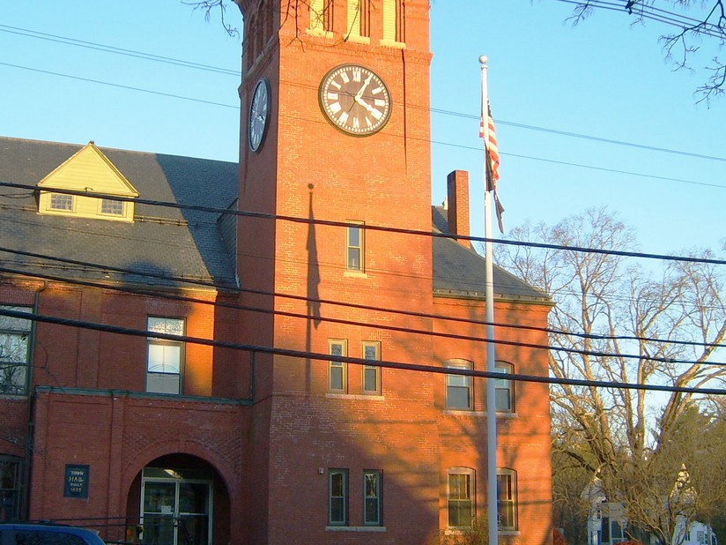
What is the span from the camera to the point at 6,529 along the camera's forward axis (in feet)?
46.6

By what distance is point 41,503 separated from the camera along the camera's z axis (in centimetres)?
2853

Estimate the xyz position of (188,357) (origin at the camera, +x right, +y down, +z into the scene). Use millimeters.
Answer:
(-5400, 2625, 33151)

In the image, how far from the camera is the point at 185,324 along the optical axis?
110 ft

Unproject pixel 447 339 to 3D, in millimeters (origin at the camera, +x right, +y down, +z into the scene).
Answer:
(2651, 2127, 34111)

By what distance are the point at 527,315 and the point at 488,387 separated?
13316mm

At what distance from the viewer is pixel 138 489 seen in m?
31.7

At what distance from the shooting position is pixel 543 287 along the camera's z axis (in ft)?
154

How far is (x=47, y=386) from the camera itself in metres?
29.5

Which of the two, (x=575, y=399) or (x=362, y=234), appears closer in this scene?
(x=362, y=234)

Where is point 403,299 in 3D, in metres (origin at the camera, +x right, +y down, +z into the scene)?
(1.22, 0.80, 32.26)

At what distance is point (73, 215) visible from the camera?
34.9 meters

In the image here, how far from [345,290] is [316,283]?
0.91 meters

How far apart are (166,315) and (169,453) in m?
4.45

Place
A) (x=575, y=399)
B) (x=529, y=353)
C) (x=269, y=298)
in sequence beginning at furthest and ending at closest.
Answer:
(x=575, y=399) → (x=529, y=353) → (x=269, y=298)

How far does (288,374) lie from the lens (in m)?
30.5

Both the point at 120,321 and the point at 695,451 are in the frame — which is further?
the point at 695,451

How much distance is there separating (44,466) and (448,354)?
13.0m

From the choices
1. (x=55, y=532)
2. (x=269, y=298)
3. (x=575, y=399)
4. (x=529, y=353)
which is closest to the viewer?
(x=55, y=532)

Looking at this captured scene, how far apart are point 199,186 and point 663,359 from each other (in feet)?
82.7

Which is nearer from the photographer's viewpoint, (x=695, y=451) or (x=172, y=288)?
(x=172, y=288)

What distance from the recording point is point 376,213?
1263 inches

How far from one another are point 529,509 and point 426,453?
5.41 meters
